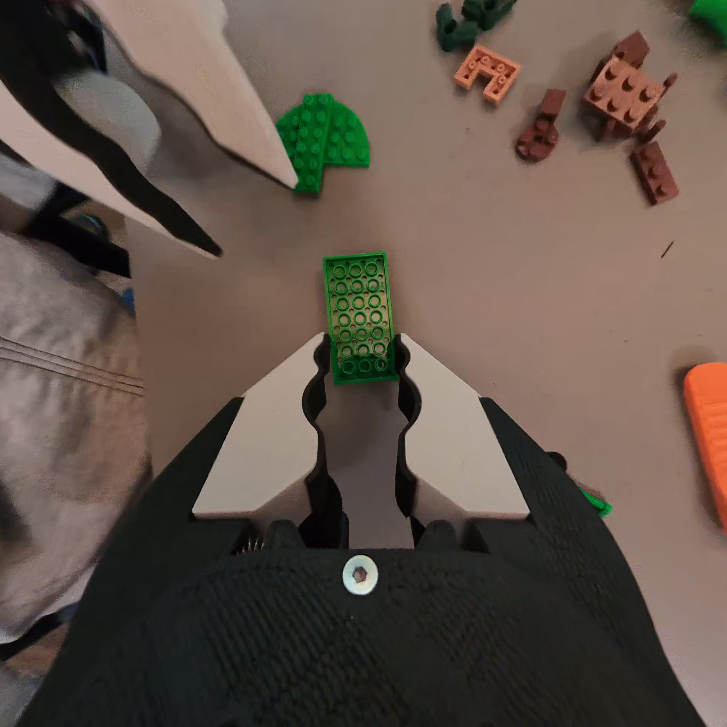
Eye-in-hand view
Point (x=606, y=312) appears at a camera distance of 13.2 centimeters.
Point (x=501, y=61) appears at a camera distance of 13.7 centimeters.
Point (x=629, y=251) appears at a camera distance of 13.0 centimeters.
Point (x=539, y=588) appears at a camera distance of 4.8 centimeters.
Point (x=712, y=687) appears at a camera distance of 12.4 centimeters.
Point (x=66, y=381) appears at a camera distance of 24.5 centimeters.
